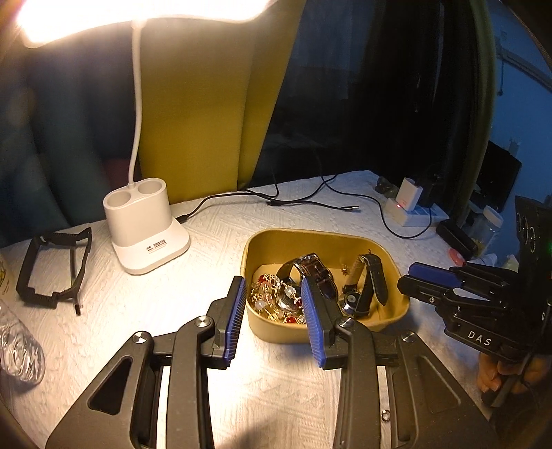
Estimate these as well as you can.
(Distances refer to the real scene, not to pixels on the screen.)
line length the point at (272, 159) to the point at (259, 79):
185 mm
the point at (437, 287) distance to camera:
131 mm
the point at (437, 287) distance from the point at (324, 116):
500 mm
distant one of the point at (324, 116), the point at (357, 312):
the point at (324, 116)
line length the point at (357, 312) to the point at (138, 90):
310 mm
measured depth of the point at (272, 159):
426 mm
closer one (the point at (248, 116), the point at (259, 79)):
the point at (259, 79)
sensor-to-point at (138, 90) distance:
141 mm
